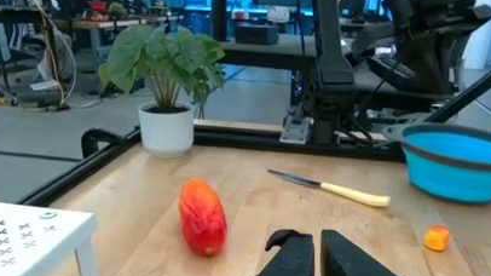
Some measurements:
In the camera's frame, what displacement brings the small orange ball at pixel (437, 236) to where the blue bowl at pixel (477, 171) is? Give left/right, up/down and forward/back. Use centimetres. Count right and down and forward as positive. Answer: (8.6, -7.8, 7.5)
In the image, is the blue bowl at pixel (477, 171) up or down from the large red-orange oval fruit at pixel (203, 218)? Answer: up
Is the large red-orange oval fruit at pixel (203, 218) too wide relative to a 7 centimetres gripper opening? Return a boolean. Answer: false
If the robot picked up the large red-orange oval fruit at pixel (203, 218), which horizontal direction would it need to carry it to reach the blue bowl at pixel (477, 171)? Answer: right
